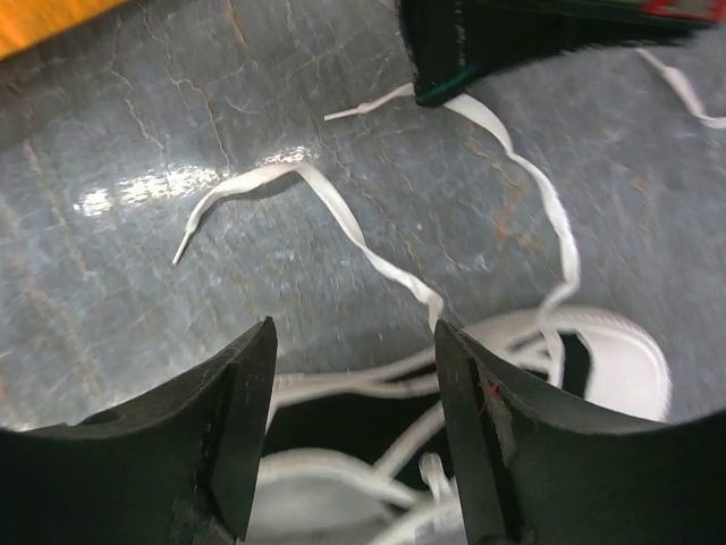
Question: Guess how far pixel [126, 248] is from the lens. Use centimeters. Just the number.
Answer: 23.1

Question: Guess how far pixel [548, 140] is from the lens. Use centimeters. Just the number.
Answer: 24.2

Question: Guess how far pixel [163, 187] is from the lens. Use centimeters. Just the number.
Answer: 23.1

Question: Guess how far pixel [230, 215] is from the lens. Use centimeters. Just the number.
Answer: 23.4

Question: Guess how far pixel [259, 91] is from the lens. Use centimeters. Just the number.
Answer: 23.2

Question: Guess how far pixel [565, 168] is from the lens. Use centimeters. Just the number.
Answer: 24.4

